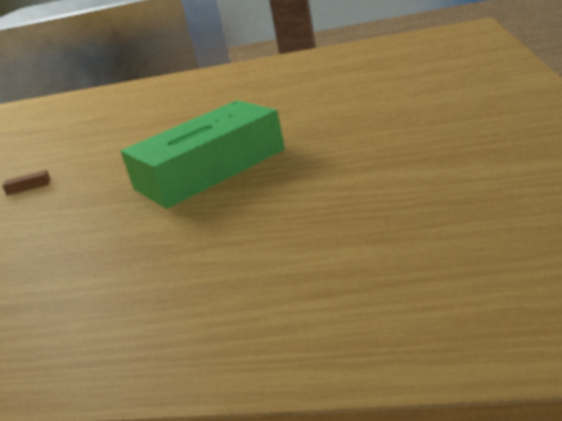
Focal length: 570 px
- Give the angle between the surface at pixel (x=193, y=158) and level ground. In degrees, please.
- 89°
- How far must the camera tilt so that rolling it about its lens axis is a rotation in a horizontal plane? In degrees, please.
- 61°
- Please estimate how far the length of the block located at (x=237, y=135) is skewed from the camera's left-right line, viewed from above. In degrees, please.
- 39°
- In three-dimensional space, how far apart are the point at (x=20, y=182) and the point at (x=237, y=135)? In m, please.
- 0.341m
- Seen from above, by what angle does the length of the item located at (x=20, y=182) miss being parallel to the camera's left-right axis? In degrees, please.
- 13°
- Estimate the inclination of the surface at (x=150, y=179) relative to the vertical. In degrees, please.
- 1°
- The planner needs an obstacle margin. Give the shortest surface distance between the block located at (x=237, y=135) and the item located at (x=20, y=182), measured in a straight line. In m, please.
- 0.159m
